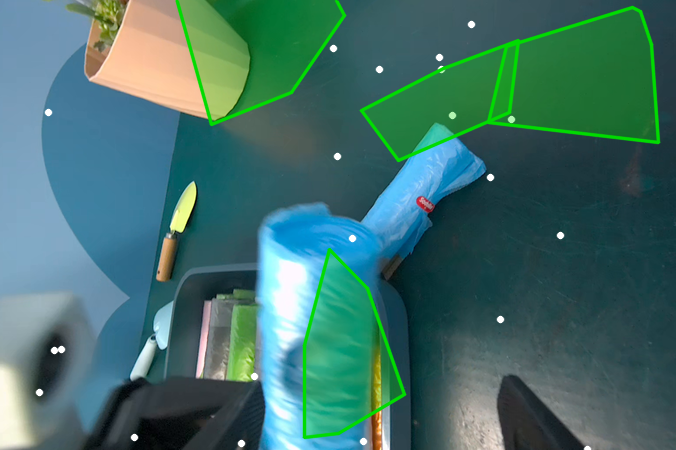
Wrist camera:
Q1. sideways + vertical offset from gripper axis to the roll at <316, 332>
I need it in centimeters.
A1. Left: 2.4 cm and up: 0.8 cm.

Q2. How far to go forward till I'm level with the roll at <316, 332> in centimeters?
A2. 2.2 cm.

